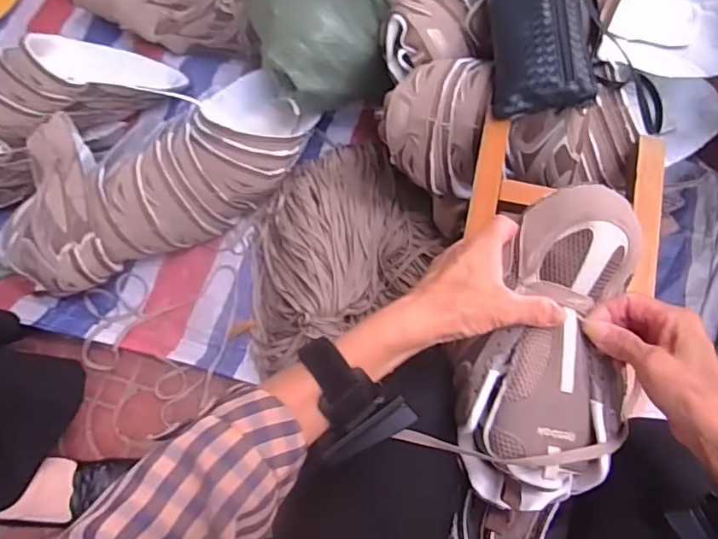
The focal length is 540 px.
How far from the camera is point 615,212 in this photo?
37.3cm

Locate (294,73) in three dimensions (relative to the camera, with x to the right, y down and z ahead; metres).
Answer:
(-0.098, -0.312, 0.894)

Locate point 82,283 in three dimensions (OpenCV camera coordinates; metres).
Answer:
(-0.415, 0.022, 0.897)

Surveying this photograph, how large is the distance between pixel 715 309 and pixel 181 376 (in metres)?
0.899

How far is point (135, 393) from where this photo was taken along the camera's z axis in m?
0.941

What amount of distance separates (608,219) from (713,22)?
0.538m

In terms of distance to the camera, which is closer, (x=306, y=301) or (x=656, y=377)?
(x=656, y=377)

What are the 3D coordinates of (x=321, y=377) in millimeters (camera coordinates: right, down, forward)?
(-21, 65, 328)

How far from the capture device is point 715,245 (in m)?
0.886

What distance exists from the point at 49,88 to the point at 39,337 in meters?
0.407

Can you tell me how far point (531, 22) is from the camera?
2.110 feet

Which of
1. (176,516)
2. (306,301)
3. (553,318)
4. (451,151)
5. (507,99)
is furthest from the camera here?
(306,301)

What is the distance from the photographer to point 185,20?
1.083 m

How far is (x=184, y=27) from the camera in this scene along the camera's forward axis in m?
1.094

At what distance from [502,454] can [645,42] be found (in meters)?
0.647

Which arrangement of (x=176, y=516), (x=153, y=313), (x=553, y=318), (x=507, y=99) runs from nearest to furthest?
(x=176, y=516) → (x=553, y=318) → (x=507, y=99) → (x=153, y=313)

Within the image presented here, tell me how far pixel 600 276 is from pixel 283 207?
0.640 m

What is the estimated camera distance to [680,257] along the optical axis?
90.0 centimetres

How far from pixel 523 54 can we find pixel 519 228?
33.2 centimetres

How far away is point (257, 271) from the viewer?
3.147 ft

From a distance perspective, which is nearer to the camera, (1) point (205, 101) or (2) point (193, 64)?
(1) point (205, 101)

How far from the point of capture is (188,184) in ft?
2.945
